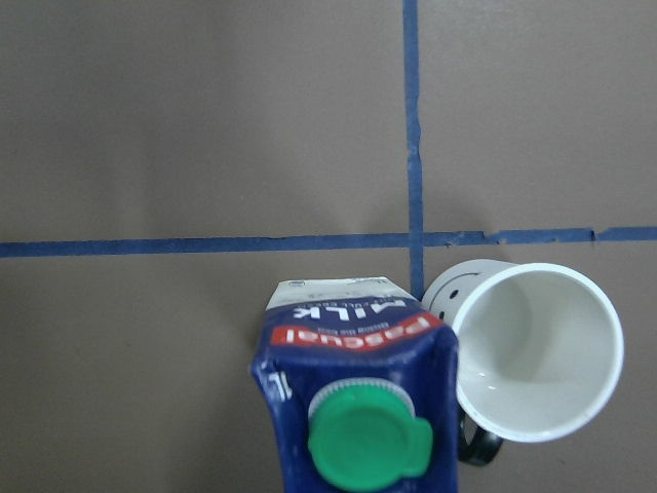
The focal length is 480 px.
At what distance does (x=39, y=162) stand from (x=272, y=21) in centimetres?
18.0

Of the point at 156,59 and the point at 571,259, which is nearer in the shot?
the point at 156,59

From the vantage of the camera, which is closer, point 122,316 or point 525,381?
point 525,381

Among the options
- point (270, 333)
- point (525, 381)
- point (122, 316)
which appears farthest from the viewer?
point (122, 316)

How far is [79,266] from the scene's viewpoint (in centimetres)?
31.8

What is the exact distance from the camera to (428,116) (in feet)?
1.069

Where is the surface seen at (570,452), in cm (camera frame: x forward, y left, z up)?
(34.4, -17.5, -14.7)

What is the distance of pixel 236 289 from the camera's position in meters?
0.325

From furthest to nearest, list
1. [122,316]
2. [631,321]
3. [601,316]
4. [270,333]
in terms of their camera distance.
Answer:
[631,321], [122,316], [601,316], [270,333]

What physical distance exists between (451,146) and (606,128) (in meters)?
0.111

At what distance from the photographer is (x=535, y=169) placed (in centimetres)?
33.2

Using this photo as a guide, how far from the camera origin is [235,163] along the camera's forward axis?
12.61 inches

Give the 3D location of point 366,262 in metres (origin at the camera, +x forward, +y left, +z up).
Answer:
(0.329, -0.026, -0.009)

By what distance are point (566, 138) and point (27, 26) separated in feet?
1.208

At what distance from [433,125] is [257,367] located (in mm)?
236

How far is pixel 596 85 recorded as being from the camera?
13.04 inches

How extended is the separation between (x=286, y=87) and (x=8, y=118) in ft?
0.600

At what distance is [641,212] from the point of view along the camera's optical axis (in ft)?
1.111

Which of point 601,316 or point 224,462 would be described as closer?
point 601,316

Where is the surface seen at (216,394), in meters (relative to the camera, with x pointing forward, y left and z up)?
(0.328, 0.077, -0.100)

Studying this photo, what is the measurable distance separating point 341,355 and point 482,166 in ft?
0.739

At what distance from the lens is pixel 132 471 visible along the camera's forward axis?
1.074 ft

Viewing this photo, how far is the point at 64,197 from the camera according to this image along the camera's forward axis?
1.034 ft
